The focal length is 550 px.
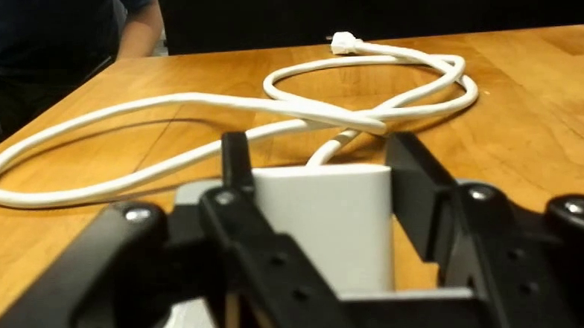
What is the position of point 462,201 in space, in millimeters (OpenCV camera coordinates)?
(40, 9, 134)

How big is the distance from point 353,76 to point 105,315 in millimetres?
519

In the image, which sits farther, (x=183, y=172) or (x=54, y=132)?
(x=54, y=132)

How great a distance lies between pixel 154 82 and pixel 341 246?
0.507m

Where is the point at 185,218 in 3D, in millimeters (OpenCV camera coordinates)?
(-25, 12, 125)

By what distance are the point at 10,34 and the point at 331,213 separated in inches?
39.51

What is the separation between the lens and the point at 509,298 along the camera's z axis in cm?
8.8

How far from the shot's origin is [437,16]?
33.17 inches

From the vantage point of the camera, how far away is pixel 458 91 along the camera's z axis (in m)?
0.506

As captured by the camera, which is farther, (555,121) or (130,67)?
(130,67)

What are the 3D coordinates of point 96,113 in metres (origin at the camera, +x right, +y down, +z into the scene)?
(-0.172, -0.044, 0.466)

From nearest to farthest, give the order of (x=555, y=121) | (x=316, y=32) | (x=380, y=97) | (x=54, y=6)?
(x=555, y=121)
(x=380, y=97)
(x=316, y=32)
(x=54, y=6)

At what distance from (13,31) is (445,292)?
1056 millimetres

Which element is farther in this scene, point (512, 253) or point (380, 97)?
point (380, 97)

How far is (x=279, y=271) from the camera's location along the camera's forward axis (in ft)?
0.302

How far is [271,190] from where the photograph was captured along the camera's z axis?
163mm

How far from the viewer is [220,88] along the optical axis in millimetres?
587

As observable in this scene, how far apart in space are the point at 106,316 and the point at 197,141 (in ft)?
1.140

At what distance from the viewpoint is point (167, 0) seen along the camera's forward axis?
34.07 inches

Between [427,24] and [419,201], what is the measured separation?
2.452ft

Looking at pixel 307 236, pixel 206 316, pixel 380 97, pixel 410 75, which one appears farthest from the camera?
pixel 410 75

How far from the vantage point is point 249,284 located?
93mm

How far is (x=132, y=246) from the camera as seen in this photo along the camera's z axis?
0.103m
